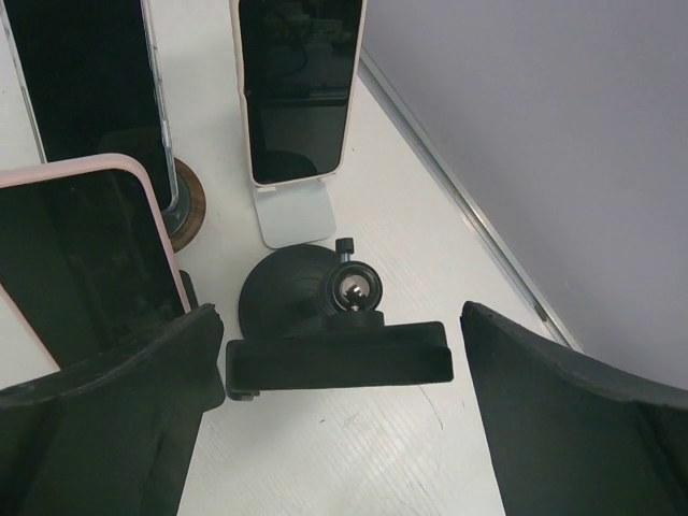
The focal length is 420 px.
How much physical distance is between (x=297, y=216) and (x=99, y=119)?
0.167m

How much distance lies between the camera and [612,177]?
32.0 centimetres

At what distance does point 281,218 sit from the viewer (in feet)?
1.209

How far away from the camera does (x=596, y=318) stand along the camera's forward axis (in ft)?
1.361

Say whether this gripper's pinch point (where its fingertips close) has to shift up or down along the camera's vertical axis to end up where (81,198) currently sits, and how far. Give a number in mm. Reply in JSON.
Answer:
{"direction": "up", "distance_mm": 46}

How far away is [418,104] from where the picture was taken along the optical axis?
1.460ft

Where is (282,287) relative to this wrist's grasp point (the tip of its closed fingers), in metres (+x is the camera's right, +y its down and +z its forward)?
(-0.052, 0.003, 0.206)

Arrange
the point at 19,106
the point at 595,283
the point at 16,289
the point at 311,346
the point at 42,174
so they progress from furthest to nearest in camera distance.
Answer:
the point at 595,283 > the point at 19,106 > the point at 16,289 > the point at 42,174 > the point at 311,346

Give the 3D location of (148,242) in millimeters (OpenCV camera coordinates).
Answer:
(-97, -11, 206)

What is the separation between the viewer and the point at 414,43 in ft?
1.324

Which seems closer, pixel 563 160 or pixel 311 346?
pixel 311 346

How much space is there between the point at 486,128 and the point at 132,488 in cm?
39.1

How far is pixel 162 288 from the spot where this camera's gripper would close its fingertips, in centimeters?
12.3

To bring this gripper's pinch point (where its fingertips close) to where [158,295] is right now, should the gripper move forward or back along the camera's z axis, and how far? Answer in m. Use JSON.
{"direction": "forward", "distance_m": 0.077}

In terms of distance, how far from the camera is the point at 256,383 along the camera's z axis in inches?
5.30

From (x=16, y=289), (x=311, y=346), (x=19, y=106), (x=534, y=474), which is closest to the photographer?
(x=534, y=474)

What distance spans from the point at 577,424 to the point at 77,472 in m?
0.089

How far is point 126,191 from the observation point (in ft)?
0.614

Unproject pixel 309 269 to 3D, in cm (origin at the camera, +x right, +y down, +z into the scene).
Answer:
(-3.1, 0.5, 36.3)

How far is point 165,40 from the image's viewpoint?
38.0cm

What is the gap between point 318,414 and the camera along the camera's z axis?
34.8 centimetres

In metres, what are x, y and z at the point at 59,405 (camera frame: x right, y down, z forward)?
(-0.046, 0.023, 0.067)

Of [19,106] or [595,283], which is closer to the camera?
[19,106]

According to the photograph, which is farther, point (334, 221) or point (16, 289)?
point (334, 221)

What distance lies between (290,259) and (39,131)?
193 millimetres

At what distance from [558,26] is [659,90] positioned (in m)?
0.080

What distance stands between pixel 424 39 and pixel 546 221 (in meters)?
0.208
